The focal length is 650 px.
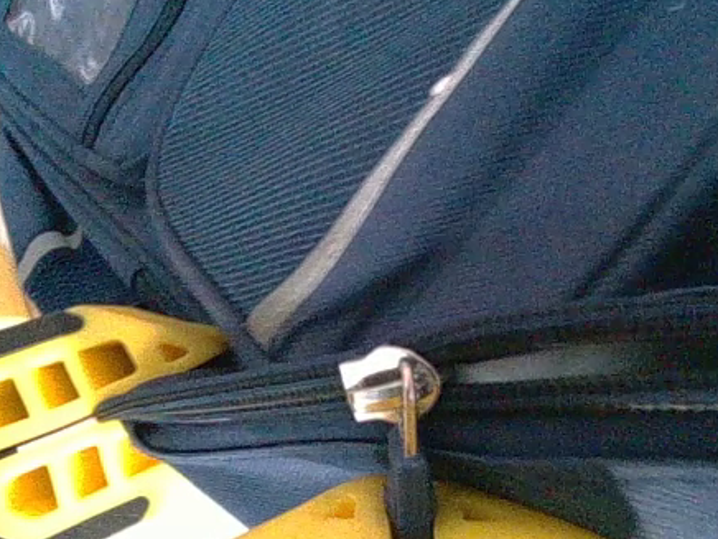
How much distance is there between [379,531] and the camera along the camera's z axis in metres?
0.074

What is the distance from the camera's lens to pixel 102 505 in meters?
0.152

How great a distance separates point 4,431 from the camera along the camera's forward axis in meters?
0.148

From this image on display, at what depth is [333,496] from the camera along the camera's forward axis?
0.274 feet

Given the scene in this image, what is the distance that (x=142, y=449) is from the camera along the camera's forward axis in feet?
0.460

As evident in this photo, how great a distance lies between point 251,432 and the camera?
0.118 metres

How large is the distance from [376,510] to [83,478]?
0.101 metres

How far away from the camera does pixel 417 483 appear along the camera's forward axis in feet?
0.245

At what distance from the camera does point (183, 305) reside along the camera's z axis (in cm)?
18.7

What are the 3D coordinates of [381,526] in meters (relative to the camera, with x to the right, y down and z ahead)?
(0.003, 0.030, 0.075)

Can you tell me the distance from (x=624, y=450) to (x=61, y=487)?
12.7 centimetres

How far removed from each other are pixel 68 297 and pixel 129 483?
0.114 metres

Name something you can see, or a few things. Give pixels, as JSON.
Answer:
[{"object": "silver zipper slider", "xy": [389, 381]}]

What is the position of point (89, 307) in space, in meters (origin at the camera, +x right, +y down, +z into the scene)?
(-0.066, 0.009, 0.163)
